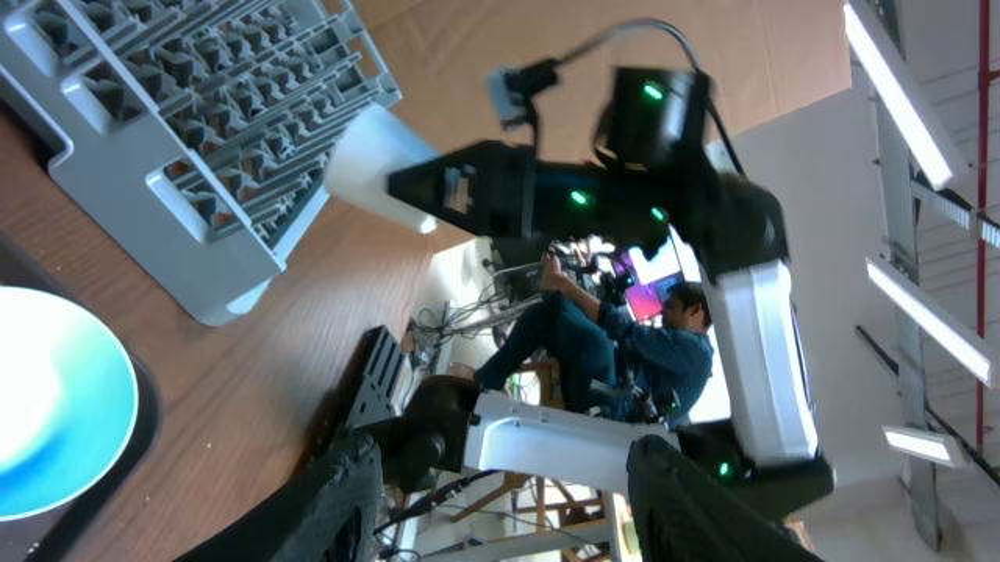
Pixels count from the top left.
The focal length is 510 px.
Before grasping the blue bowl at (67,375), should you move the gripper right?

No

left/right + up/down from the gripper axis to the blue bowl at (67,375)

Left: 27 centimetres / down: 12 centimetres

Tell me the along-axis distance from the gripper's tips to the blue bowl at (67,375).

Around 18 centimetres

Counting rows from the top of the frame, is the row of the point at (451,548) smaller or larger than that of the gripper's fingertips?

Larger

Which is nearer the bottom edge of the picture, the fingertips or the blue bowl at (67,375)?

The fingertips

